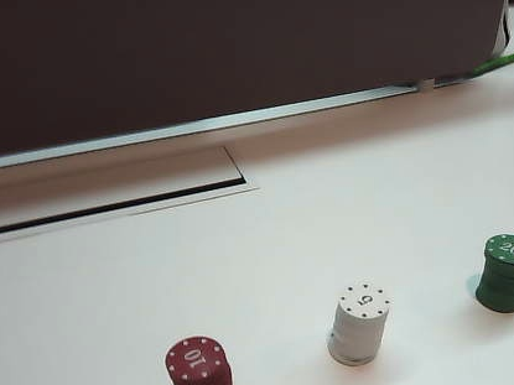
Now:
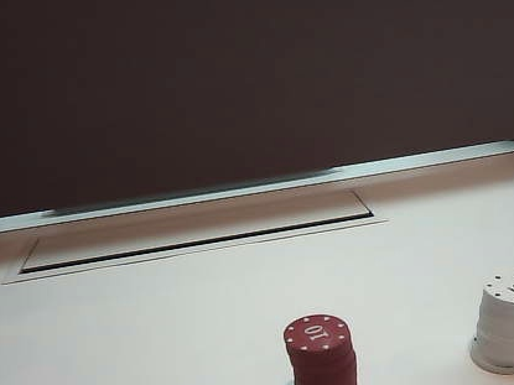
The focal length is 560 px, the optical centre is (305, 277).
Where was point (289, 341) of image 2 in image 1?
[171, 369]
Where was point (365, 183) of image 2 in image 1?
[238, 135]
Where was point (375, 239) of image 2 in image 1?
[246, 213]
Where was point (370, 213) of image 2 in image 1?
[242, 178]
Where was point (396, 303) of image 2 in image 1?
[267, 292]
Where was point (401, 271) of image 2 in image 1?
[272, 253]
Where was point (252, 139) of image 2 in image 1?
[117, 92]
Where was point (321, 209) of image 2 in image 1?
[195, 170]
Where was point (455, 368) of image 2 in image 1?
[314, 362]
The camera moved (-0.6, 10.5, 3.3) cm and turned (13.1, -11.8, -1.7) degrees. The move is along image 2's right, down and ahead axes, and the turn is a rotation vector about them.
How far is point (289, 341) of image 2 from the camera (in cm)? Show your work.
Same point in image 1: (171, 369)
Lens distortion: small
Corrected for the turn = (171, 369) rotated by (-13.1, 11.8, 1.7) degrees = (280, 501)
Shift in y = 501 - 341 = 160 px
Pixels from centre = 501 - 277 = 224 px
Depth = (focal length · move down - pixels from centre · move ahead) / shift = (560 · 10.5 - 224 · 3.3) / 160 = (5880 - 739.2) / 160 = 5140.8 / 160 = 32.1 cm
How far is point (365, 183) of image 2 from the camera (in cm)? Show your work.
Same point in image 1: (238, 135)
Lens distortion: small
Corrected for the turn = (238, 135) rotated by (-13.1, 11.8, 1.7) degrees = (357, 266)
Shift in y = 266 - 183 = 83 px
Pixels from centre = 266 - 277 = -11 px
Depth = (focal length · move down - pixels from centre · move ahead) / shift = (560 · 10.5 - (-11) · 3.3) / 83 = (5880 - (-36.3)) / 83 = 5916.3 / 83 = 71.3 cm
